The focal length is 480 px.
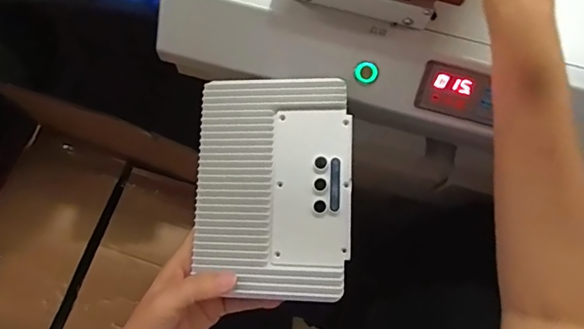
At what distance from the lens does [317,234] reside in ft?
1.301

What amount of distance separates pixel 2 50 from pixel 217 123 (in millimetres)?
765

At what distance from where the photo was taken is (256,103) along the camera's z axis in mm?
427

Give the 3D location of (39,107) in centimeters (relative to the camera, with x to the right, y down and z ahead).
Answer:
(-37.9, -8.5, 71.9)

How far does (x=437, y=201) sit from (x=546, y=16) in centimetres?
48.4

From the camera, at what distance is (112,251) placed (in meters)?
0.846

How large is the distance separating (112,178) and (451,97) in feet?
2.100

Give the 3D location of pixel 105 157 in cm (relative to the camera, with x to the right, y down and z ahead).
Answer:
(-33.0, -1.2, 84.5)

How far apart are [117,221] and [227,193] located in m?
0.513

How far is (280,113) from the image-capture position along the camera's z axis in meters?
0.421

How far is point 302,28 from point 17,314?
2.340ft

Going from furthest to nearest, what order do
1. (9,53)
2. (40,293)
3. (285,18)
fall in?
1. (9,53)
2. (40,293)
3. (285,18)

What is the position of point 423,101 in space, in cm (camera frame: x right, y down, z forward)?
(11.7, -5.6, 42.7)

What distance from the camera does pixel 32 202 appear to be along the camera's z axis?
0.868m

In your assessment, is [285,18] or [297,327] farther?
[297,327]

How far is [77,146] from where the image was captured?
858mm

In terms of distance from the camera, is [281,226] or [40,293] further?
[40,293]

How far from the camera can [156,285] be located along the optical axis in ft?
1.323

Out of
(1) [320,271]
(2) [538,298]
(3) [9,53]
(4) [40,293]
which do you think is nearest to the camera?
(2) [538,298]

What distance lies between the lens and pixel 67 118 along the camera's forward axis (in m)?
0.740

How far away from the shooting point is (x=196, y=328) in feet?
1.396

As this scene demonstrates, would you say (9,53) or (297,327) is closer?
(297,327)

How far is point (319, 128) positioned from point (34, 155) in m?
0.706
